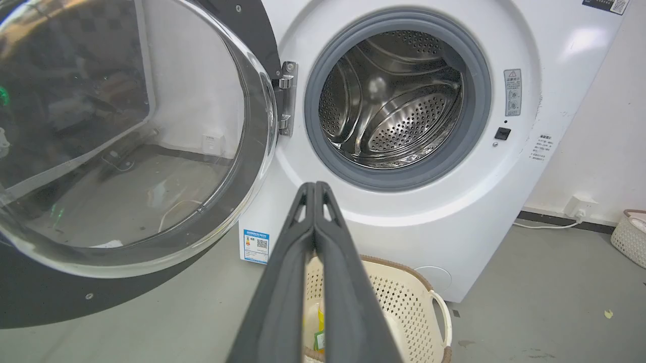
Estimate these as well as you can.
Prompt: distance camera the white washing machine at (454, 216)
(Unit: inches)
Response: I'd estimate 20.3 inches.

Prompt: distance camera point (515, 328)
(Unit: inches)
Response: I'd estimate 24.3 inches.

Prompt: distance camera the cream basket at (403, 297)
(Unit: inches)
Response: I'd estimate 22.8 inches.

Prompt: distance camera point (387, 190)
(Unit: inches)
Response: I'd estimate 21.1 inches.

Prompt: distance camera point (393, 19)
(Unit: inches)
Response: I'd estimate 15.6 inches.

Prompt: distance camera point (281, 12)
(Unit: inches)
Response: I'd estimate 15.8 inches.

